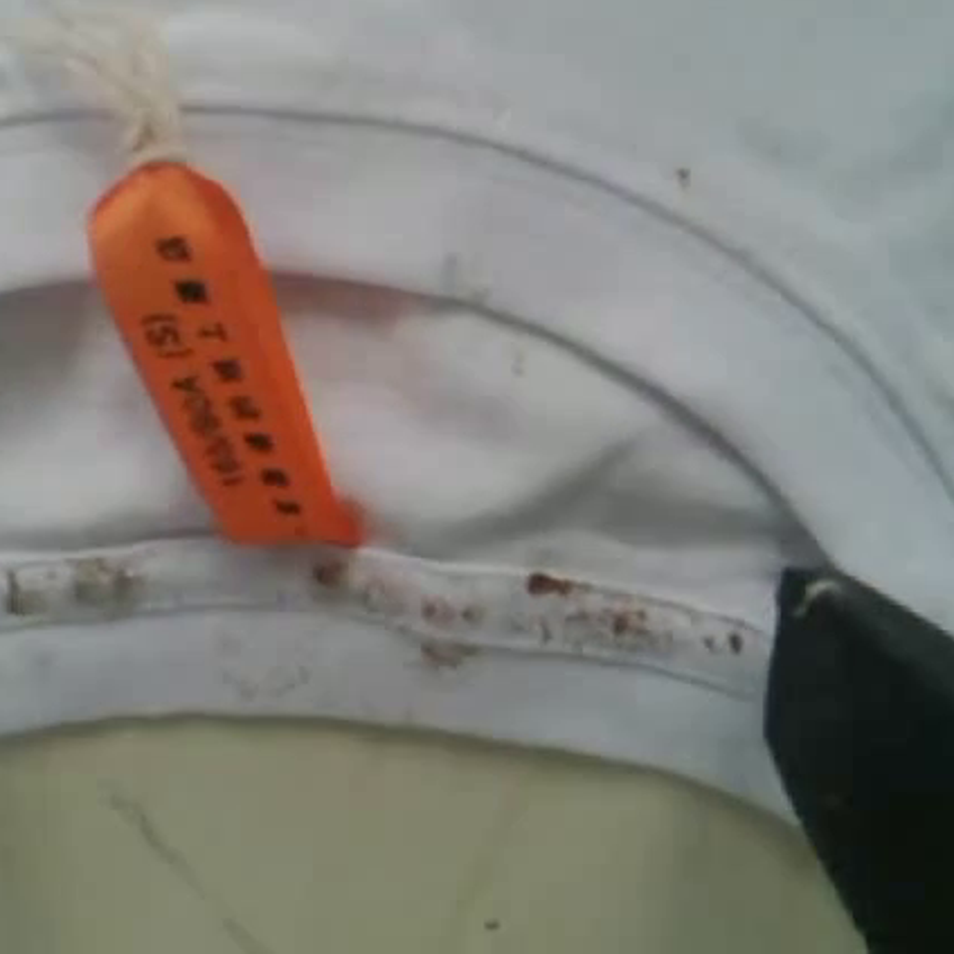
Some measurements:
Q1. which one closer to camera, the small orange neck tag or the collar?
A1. It looks like the small orange neck tag is nearer.

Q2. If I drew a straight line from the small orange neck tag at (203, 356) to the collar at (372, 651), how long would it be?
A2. My estimate is 51 millimeters.

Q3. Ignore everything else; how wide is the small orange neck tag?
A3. Best guess: 16 millimeters.

